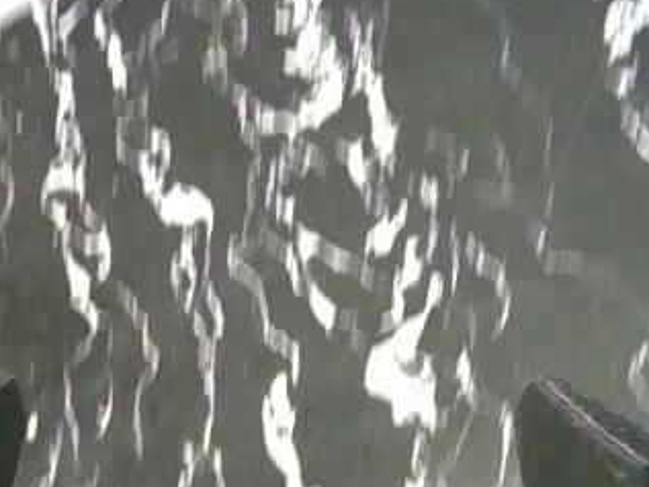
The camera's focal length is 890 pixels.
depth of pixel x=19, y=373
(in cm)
41.4

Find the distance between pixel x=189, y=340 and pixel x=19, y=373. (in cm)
9.1

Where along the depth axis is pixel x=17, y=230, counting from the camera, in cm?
45.3

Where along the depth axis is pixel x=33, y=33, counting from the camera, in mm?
514

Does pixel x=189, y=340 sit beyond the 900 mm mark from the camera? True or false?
False.

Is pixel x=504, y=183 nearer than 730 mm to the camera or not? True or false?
True.

